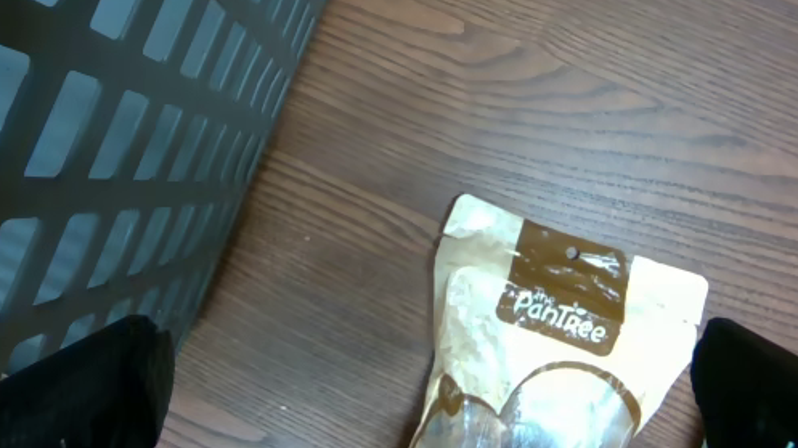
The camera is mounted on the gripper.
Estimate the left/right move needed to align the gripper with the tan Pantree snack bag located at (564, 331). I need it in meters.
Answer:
About 0.086 meters to the right.
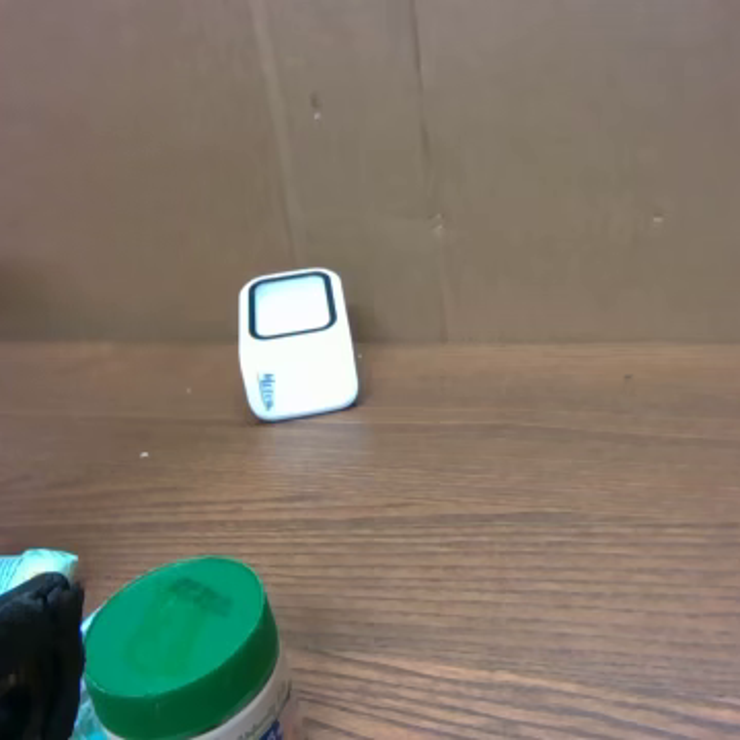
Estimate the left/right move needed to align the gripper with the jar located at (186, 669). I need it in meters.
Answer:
About 0.083 meters to the left.
